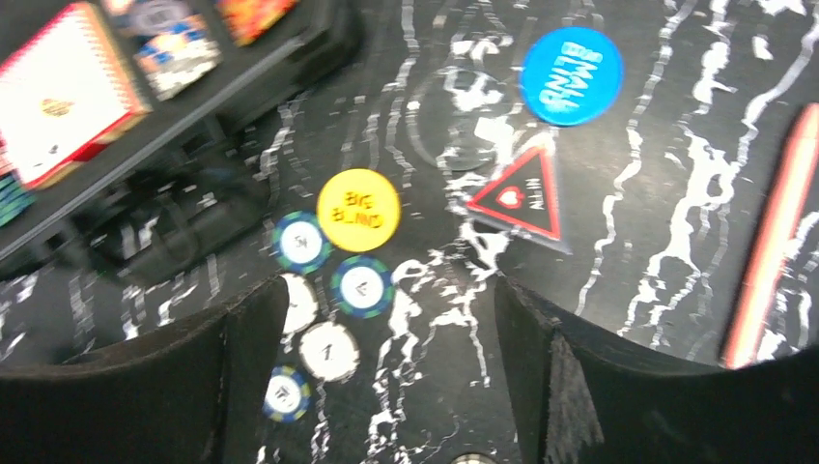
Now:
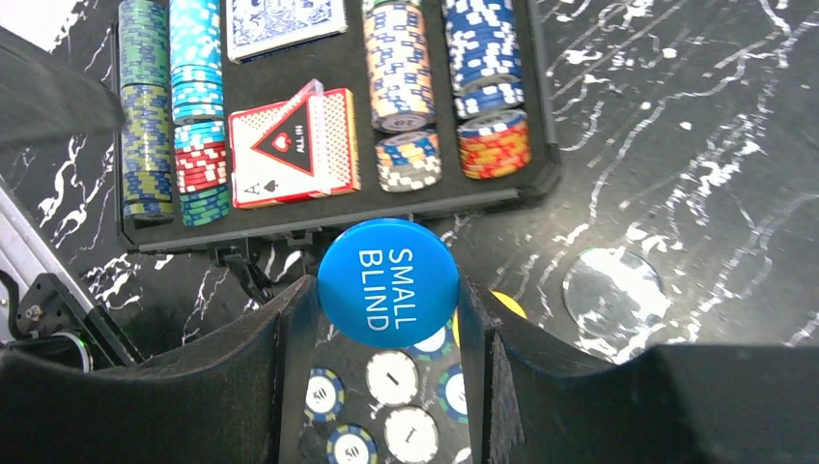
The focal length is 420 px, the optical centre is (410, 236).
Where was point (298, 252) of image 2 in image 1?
[153, 219]
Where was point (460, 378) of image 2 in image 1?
[353, 274]
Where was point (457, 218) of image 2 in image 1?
[284, 109]
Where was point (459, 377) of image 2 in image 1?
[351, 273]
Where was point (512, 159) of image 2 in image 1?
[274, 3]
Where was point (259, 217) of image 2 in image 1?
[66, 190]
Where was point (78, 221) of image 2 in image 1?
out of view
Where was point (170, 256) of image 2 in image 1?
[33, 280]
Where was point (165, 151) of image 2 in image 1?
out of view
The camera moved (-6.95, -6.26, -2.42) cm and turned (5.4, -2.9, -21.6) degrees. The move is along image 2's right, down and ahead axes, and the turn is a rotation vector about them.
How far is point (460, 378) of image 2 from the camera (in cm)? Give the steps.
Same point in image 1: (353, 274)
Lens distortion: small
With the camera's turn undone = (353, 274) rotated by (-5.4, 2.9, 21.6) degrees = (356, 293)
Parallax in x = 356 - 460 = -104 px
Pixels from centre = 356 - 410 = -54 px
Depth = (focal length * move right - pixels from centre * move ahead) / parallax = (420 * (-6.95) - (-54) * (-2.42)) / (-104) = (-2919 - 130.68) / (-104) = -3049.68 / (-104) = 29.3 cm
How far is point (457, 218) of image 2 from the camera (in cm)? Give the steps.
Same point in image 1: (284, 109)
Lens distortion: small
With the camera's turn undone = (284, 109) rotated by (-5.4, 2.9, 21.6) degrees = (355, 120)
Parallax in x = 355 - 457 = -102 px
Pixels from centre = 355 - 410 = -55 px
Depth = (focal length * move right - pixels from centre * move ahead) / parallax = (420 * (-6.95) - (-55) * (-2.42)) / (-102) = (-2919 - 133.1) / (-102) = -3052.1 / (-102) = 29.9 cm
